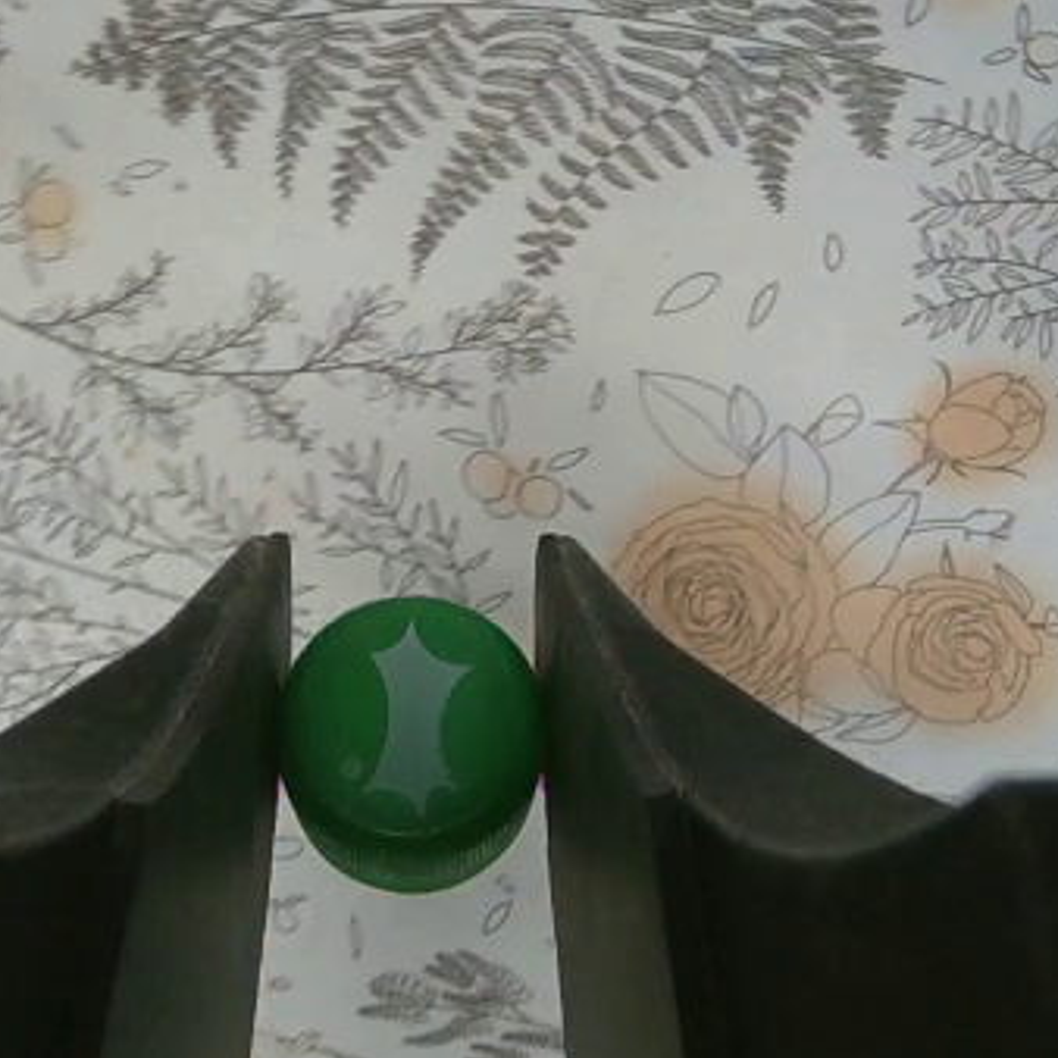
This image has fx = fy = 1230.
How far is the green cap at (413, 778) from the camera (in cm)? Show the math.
Physical size ≈ 3.1 cm
Endpoints: (413, 599), (413, 890)
Apparent size = 890 - 599 = 291 px
Depth = focal length * physical size / apparent size = 1230 * 3.1 / 291 = 13.1 cm
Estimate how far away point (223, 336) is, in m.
0.24
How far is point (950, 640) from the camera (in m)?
0.21
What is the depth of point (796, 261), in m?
0.22
